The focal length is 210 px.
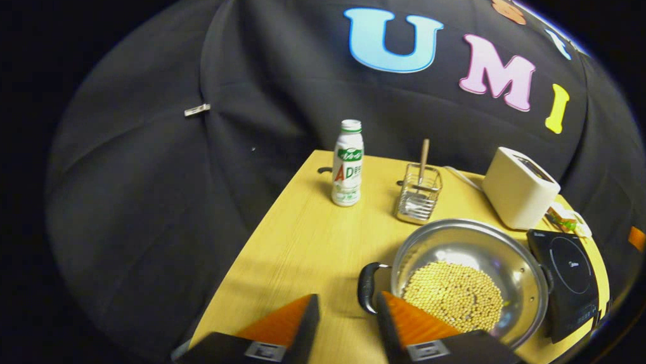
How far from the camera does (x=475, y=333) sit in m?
0.050

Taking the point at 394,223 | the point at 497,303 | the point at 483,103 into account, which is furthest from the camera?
the point at 483,103

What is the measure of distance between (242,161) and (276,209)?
41.9 cm

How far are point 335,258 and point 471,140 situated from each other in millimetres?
721

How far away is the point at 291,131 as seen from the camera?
28.33 inches

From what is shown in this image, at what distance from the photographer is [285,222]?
39.4 centimetres

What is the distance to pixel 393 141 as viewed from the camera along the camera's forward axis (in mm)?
702

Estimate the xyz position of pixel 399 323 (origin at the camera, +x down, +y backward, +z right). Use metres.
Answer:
(0.091, -0.083, 0.042)

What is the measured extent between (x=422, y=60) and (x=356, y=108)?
1.020ft

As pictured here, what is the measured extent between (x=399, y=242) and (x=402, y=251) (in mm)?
99

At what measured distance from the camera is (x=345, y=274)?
284 millimetres

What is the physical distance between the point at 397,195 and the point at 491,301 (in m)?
0.355

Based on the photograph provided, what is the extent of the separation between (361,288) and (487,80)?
855mm

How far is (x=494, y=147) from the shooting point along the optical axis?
0.607 metres

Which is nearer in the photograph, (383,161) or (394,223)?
(394,223)

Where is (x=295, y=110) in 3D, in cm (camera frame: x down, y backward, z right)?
(-29.0, -67.8, -10.3)

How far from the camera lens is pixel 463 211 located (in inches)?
16.39

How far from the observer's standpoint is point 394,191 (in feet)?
1.625

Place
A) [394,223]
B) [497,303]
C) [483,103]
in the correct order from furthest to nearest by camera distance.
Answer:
1. [483,103]
2. [394,223]
3. [497,303]

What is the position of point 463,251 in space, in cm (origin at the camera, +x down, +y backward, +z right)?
(13.8, -28.4, 25.5)

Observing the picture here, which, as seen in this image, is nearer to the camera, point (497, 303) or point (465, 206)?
point (497, 303)

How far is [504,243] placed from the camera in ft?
0.789

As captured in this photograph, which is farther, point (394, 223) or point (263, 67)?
point (263, 67)
